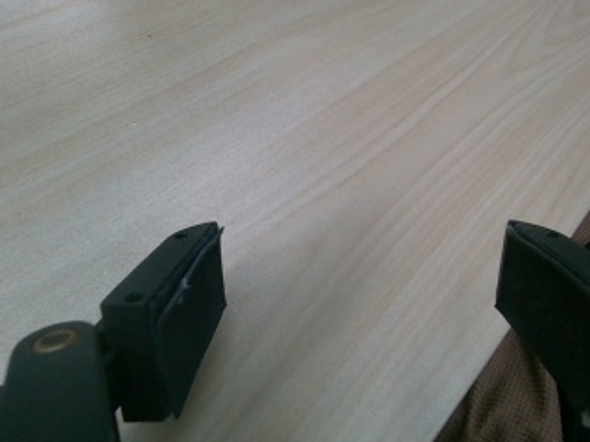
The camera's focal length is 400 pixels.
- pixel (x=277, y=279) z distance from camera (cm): 13.0
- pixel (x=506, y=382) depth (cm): 19.7
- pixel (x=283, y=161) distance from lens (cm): 14.5
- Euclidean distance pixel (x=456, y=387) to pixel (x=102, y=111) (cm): 15.0
